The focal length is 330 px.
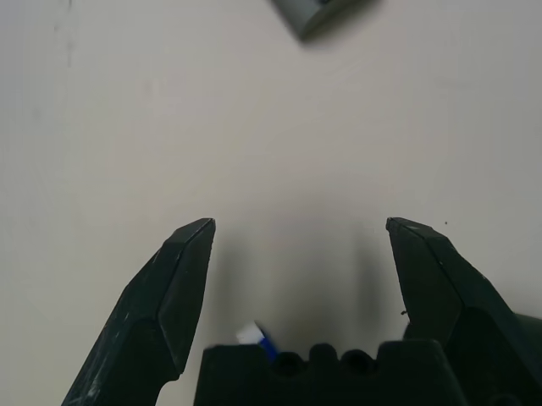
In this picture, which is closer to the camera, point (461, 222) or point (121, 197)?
point (121, 197)

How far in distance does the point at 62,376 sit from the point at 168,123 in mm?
131

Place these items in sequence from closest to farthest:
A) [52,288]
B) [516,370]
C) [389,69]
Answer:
[516,370] < [52,288] < [389,69]

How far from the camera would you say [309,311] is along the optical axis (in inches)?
7.12

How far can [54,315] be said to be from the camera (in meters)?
0.155

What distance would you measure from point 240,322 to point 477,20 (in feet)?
0.761

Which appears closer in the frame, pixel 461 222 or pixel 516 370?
pixel 516 370

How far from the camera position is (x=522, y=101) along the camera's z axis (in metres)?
0.214

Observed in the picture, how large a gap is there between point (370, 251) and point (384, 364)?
135 mm

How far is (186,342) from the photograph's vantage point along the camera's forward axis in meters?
0.094

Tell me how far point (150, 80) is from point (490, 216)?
213 mm

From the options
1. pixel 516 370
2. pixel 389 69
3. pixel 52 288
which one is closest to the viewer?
pixel 516 370

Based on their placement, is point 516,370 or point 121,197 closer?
point 516,370

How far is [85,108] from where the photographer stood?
0.160 metres

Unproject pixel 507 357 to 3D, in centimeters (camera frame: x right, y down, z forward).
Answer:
(4.9, 3.1, 6.7)

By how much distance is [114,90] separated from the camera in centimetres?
16.3

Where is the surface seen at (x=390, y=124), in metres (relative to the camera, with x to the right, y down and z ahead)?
(0.072, -0.046, 0.194)

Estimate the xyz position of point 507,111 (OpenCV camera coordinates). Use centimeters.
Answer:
(15.3, -6.0, 21.1)

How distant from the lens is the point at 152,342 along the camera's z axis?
77mm

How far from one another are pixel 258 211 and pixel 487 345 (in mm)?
119

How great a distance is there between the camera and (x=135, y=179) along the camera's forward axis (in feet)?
0.539

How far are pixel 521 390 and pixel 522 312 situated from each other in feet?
0.610

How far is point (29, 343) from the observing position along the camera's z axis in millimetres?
153
